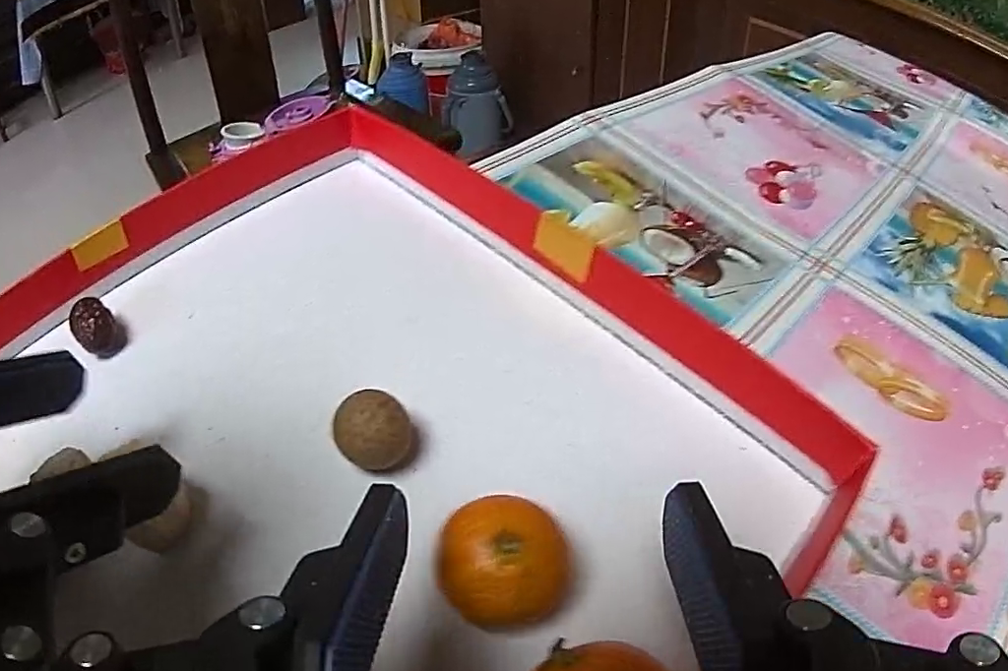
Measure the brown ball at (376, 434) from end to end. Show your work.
Physical size: about 2.3 cm
Endpoints: (347, 398), (400, 465)
Size in pixels = sqrt((400 - 347)^2 + (465 - 398)^2) = 85 px
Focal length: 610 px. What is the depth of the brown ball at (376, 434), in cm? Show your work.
Depth = focal length * physical size / size in pixels = 610 * 2.3 / 85 = 16.5 cm
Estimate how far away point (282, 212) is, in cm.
24.7
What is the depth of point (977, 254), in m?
0.27
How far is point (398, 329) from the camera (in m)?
0.20
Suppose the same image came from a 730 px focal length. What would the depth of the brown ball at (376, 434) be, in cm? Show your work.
Depth = focal length * physical size / size in pixels = 730 * 2.3 / 85 = 19.8 cm
